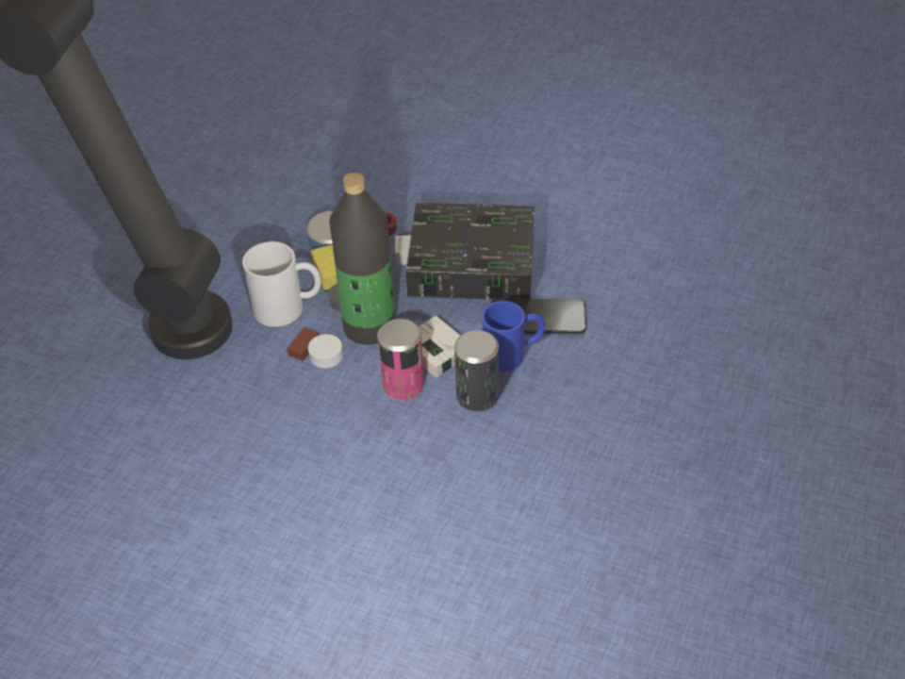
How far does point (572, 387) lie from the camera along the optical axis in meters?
1.922

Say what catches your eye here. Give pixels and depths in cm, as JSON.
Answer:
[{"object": "can", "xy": [476, 371], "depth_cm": 181.7}, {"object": "block", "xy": [402, 249], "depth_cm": 210.7}]

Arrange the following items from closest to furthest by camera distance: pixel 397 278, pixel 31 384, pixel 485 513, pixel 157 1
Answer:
pixel 485 513 → pixel 31 384 → pixel 397 278 → pixel 157 1

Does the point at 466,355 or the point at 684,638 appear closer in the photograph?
the point at 684,638

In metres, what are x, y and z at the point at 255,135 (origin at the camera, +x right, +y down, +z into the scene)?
(-0.383, -0.398, 2.383)

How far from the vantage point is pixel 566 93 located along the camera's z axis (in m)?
2.449

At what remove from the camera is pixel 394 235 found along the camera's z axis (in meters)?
2.175

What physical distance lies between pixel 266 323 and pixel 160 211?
11.55 inches

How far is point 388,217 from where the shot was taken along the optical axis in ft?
7.171

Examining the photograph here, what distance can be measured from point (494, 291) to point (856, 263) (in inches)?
24.65

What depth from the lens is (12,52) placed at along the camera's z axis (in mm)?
1602

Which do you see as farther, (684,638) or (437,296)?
(437,296)

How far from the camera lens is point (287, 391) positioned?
1.930 meters

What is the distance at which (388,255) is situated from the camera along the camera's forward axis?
189.6 centimetres

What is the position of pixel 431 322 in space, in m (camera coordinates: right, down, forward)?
(-0.034, -0.027, 1.988)

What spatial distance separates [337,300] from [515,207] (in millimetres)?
353

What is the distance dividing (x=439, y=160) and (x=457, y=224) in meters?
0.261

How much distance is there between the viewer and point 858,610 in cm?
164.0
